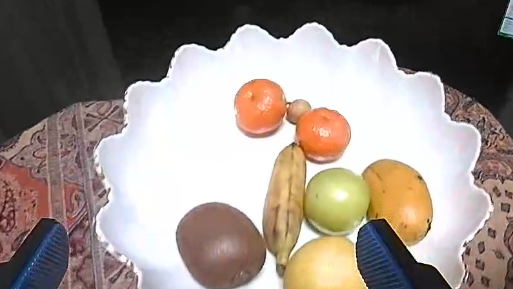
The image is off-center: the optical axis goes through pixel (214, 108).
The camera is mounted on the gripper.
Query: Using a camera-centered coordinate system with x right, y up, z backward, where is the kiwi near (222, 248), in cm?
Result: (0.7, -8.4, -24.1)
